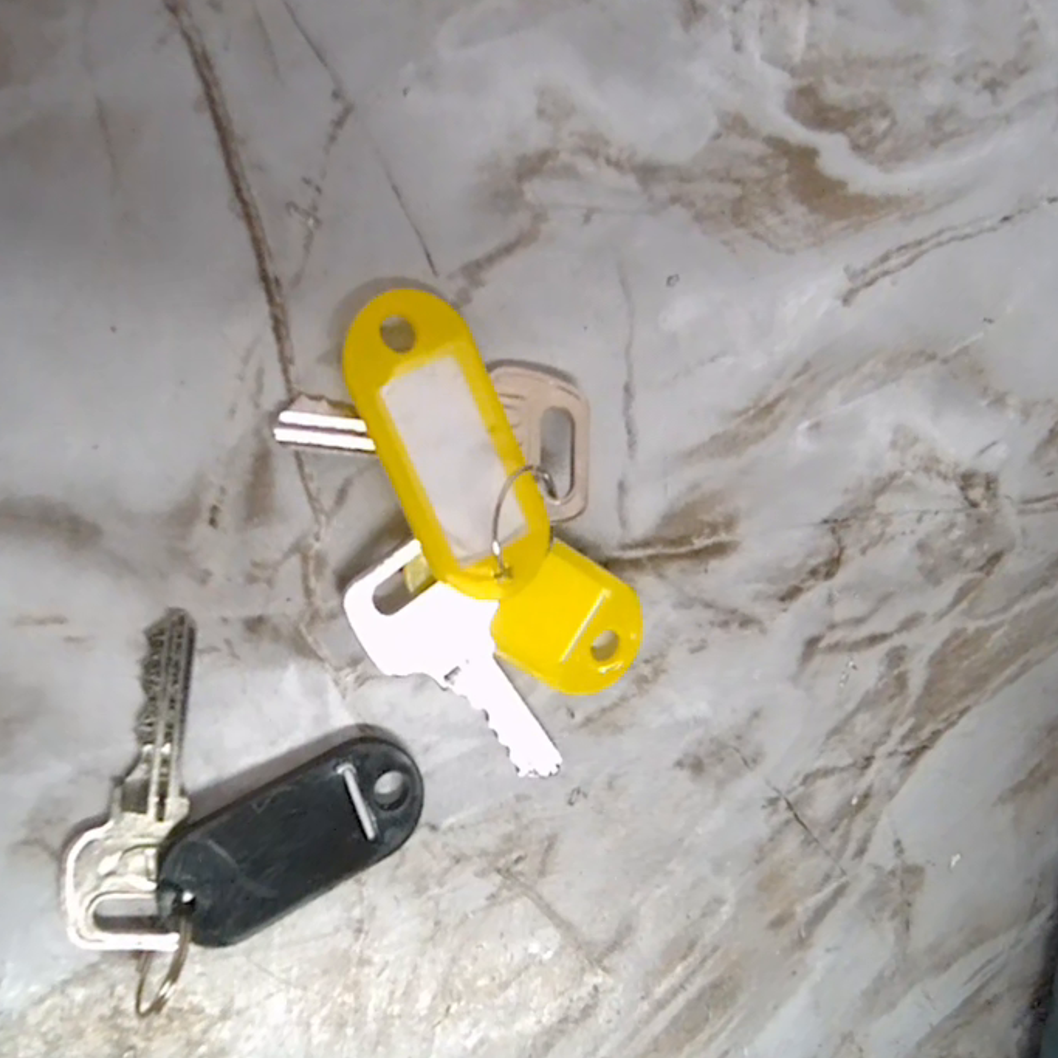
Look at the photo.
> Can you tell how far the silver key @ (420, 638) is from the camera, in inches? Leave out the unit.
7.1
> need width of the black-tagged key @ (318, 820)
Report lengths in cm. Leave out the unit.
2.1
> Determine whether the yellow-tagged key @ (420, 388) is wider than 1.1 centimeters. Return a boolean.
True
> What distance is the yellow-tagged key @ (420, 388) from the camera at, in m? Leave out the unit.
0.164
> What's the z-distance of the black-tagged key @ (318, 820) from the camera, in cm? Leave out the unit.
18.0
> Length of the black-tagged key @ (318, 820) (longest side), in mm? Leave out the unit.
45
